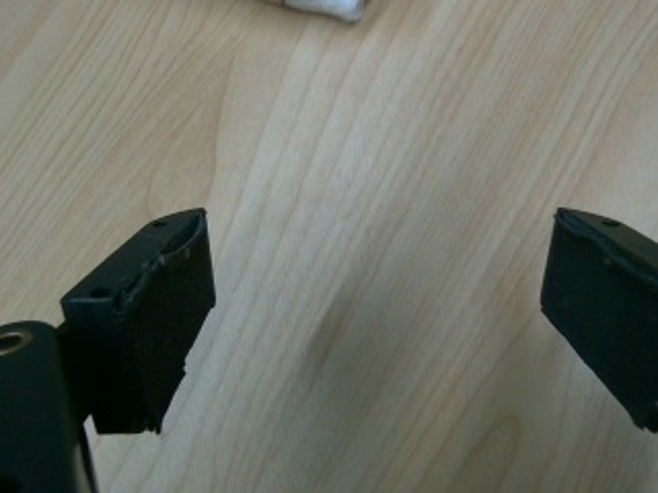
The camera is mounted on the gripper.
- Measure the straight-line distance from point x=103, y=463 to point x=547, y=200. (in m) Return JSON.
- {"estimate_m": 0.146}
- Could you estimate how far point x=103, y=463 is from the camera (m)? Return JSON.
- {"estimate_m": 0.129}
- Which of point x=650, y=177 and point x=632, y=270 is at the front, depth-wise? Return JSON.
- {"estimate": "point x=632, y=270"}
- Tell me how far it is between point x=632, y=270 and point x=650, y=177. (in m) Return JSON.
- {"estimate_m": 0.061}
- Find which of point x=270, y=278 and point x=114, y=60 lies farther from the camera. Return JSON.
- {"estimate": "point x=114, y=60"}
- Guess how far point x=547, y=200 is from the lens. (in m) Return JSON.
- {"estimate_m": 0.120}
- I'm wondering how far point x=327, y=430 is from point x=114, y=60. (in m) Return JSON.
- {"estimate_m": 0.161}
